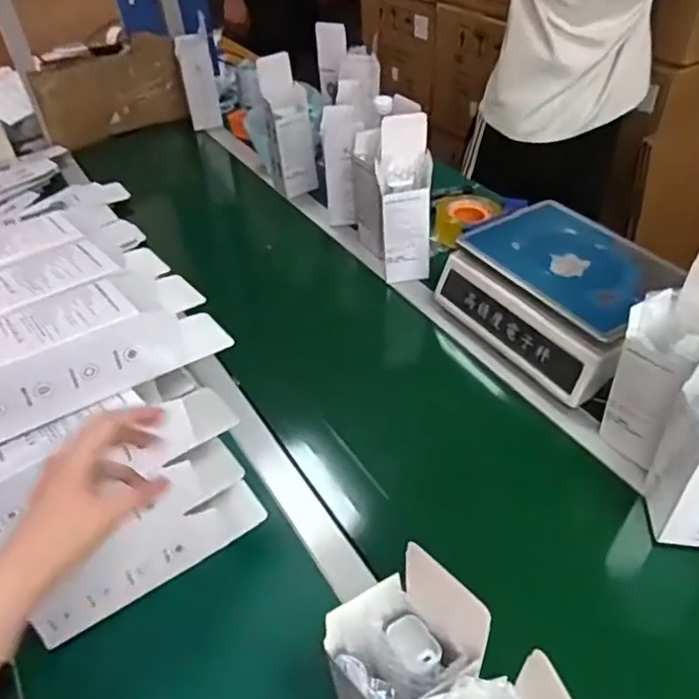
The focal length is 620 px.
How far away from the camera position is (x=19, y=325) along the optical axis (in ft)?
1.745

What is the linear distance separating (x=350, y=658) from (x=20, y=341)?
365 millimetres

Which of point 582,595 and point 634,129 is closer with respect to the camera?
point 582,595

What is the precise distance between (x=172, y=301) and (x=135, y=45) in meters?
0.963

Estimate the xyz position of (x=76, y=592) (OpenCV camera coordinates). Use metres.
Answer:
(-0.259, 0.231, 0.583)

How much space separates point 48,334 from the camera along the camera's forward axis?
0.524 m

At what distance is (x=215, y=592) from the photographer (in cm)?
67.1

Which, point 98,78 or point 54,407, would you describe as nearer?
point 54,407

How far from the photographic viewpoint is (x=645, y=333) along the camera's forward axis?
0.649 metres

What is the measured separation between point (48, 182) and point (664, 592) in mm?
1319

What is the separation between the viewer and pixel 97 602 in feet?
1.975

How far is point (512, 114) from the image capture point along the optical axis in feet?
3.977

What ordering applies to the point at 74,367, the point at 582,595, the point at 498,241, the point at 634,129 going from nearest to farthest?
the point at 74,367 < the point at 582,595 < the point at 498,241 < the point at 634,129

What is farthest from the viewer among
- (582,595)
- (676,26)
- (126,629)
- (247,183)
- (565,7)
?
(247,183)

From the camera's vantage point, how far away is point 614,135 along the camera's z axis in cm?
136.4

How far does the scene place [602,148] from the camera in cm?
138.7

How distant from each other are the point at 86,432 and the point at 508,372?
58.2 centimetres

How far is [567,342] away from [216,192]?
1.136 m

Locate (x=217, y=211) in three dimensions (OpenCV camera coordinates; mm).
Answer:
(-360, -377, 1680)

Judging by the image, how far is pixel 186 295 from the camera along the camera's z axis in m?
0.686

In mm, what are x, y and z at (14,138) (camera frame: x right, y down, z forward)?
(-759, -479, 1395)

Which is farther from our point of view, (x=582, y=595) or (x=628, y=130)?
(x=628, y=130)

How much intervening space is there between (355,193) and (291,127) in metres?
0.188
